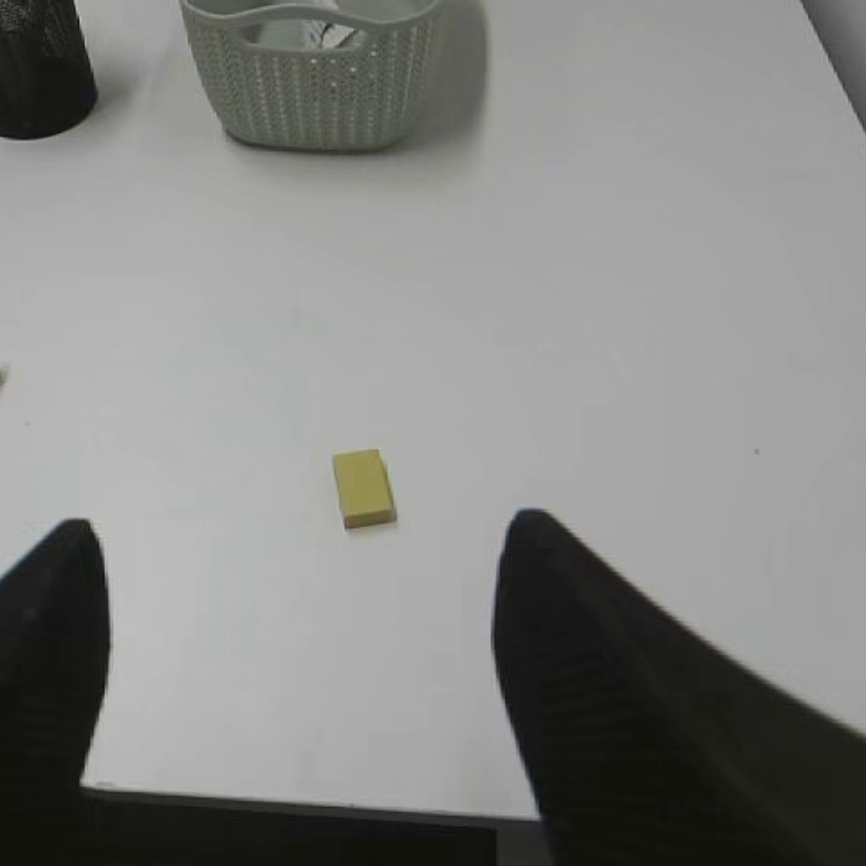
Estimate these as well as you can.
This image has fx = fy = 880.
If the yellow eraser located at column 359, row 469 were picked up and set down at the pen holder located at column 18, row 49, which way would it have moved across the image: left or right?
left
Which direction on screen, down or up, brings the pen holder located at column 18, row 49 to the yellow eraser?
down
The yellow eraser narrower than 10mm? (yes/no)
No
